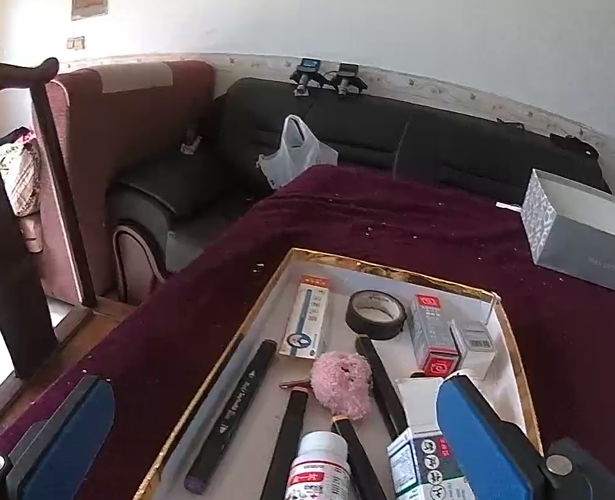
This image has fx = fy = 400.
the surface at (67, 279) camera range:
4.2 ft
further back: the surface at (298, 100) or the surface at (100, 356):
the surface at (298, 100)
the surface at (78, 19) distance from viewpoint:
5.9 ft
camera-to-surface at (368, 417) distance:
0.9 ft
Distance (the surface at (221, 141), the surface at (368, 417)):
5.1 ft
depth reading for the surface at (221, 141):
5.4 ft
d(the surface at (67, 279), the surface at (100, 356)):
4.1 ft
